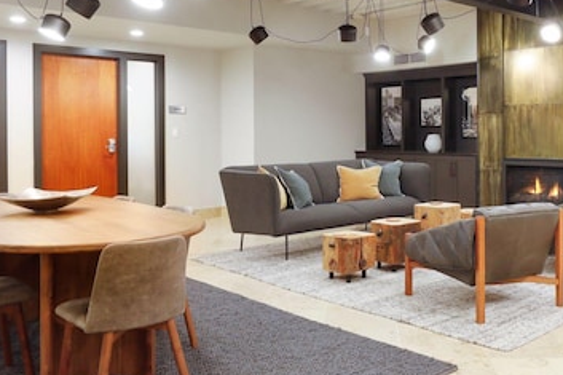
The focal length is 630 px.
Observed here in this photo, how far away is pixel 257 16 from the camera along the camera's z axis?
7.95 meters

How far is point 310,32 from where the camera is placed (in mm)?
8587

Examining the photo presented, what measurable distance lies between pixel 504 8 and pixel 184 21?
141 inches

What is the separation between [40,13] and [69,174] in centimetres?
221

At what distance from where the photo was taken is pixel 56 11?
6594mm

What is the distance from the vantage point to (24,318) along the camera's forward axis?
348cm

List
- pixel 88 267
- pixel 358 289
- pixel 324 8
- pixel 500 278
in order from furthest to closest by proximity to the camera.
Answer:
pixel 324 8
pixel 358 289
pixel 500 278
pixel 88 267

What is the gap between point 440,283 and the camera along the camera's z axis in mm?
4918

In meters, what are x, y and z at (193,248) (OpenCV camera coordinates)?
(-0.90, 0.63, 6.91)

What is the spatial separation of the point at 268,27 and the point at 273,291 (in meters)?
4.22

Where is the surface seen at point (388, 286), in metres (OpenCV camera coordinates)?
(0.84, 0.77, 4.94)

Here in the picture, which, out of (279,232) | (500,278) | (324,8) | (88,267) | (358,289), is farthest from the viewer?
(324,8)

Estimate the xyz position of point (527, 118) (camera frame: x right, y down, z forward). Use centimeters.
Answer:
(303, -84, 742)

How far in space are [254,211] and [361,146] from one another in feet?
14.0

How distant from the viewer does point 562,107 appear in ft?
23.1

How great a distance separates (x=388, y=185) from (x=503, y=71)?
7.31ft

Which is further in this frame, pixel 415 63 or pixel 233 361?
pixel 415 63

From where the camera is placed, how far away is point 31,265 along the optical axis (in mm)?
3814

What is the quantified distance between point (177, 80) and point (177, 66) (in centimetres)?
20

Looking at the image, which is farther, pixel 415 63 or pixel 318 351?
pixel 415 63

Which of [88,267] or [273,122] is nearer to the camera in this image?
[88,267]

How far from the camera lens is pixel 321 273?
544cm

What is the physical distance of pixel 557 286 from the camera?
4.23m
